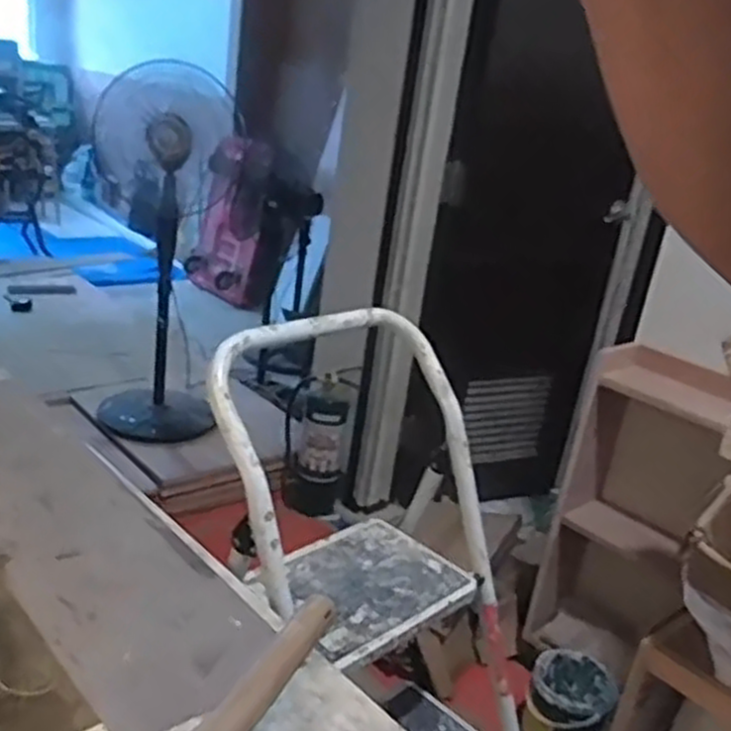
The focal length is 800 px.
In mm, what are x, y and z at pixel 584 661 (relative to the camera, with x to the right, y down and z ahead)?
(474, 642, 1721)

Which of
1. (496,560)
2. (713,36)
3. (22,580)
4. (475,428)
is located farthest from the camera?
(475,428)

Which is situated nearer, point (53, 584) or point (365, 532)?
point (53, 584)

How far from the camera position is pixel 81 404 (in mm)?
2645

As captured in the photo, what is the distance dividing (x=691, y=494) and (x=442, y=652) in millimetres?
657

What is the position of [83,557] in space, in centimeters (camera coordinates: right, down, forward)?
(-25.4, 17.3, 70.1)

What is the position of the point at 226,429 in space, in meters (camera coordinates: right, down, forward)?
(-0.152, 0.070, 0.860)

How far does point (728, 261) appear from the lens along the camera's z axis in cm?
31.9

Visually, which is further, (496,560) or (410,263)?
(410,263)

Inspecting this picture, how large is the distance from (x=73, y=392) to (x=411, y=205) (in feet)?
4.29

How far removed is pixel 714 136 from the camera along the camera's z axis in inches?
10.72

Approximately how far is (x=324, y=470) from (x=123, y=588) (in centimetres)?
180.3

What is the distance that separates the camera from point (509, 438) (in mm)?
2802

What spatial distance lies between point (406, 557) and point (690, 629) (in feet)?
1.65

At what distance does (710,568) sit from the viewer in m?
1.17

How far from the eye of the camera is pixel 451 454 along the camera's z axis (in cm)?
111.0

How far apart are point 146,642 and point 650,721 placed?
97.3 centimetres

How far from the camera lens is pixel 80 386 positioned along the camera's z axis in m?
2.79

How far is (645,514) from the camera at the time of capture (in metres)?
1.72

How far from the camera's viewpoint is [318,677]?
60.2 cm

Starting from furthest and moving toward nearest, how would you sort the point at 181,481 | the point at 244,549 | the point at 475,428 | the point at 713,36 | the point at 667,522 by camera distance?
the point at 475,428 → the point at 181,481 → the point at 667,522 → the point at 244,549 → the point at 713,36

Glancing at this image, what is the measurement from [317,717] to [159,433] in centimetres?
205.7

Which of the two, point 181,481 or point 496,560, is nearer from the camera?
point 496,560
